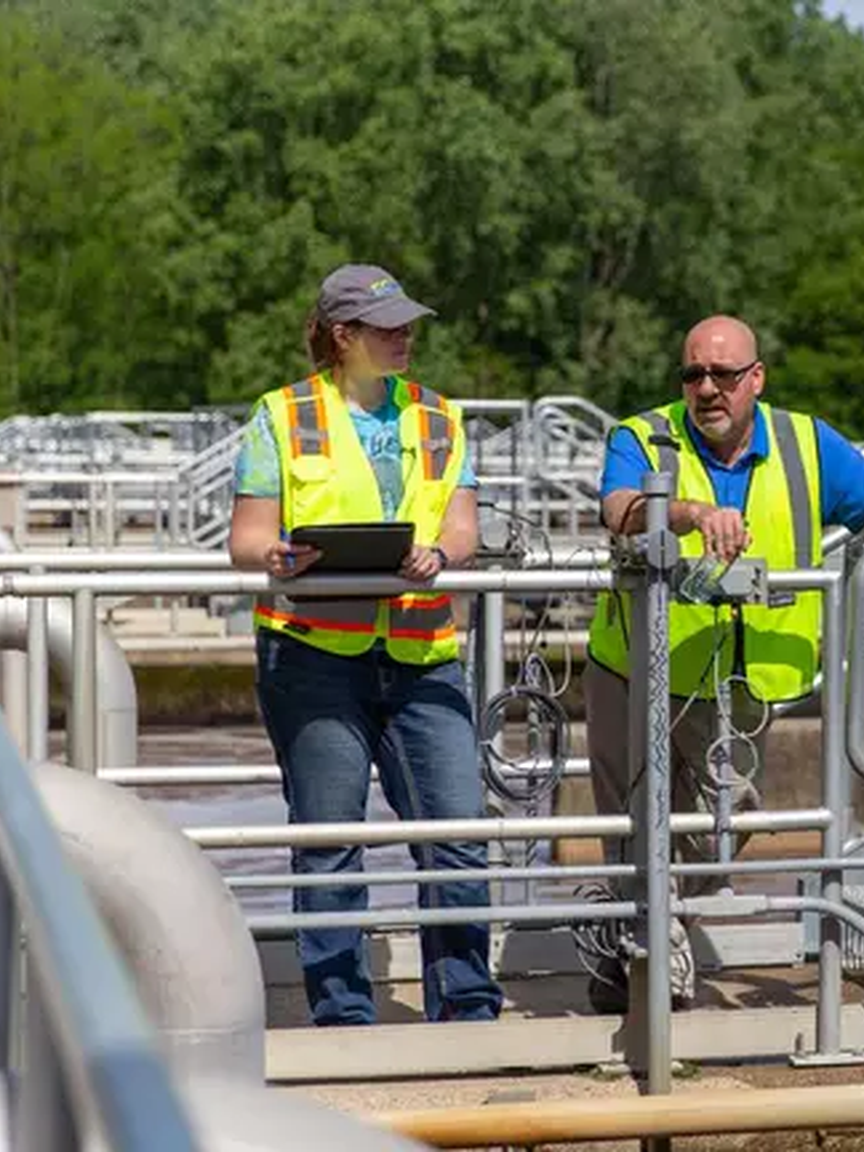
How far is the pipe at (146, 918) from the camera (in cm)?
373.6
